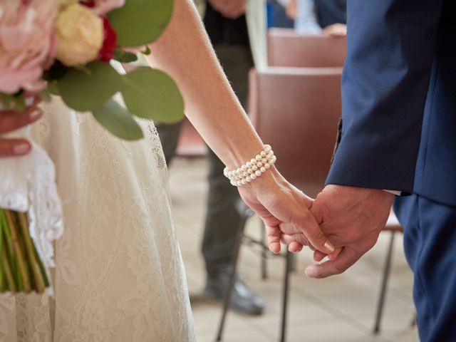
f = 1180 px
[request] Estimate the camera's range to the chair backrest at 298,120.
[reply] 386 cm.
[request] Under 330 cm from the camera, the dark trousers at 216,181? (yes/no)
[reply] No.
[request] Need depth of the black dress shoe from the camera.
[reply] 418 cm.
[request] Report the depth value at the metal chair leg at 384,285.
[reply] 400 cm.
[request] Which is farther out, pixel 281,161 or pixel 120,125?
[reply] Pixel 281,161.
[request] Please estimate how far the chair backrest at 298,120 lies from the metal chair leg at 384,285.
[reply] 65 cm.
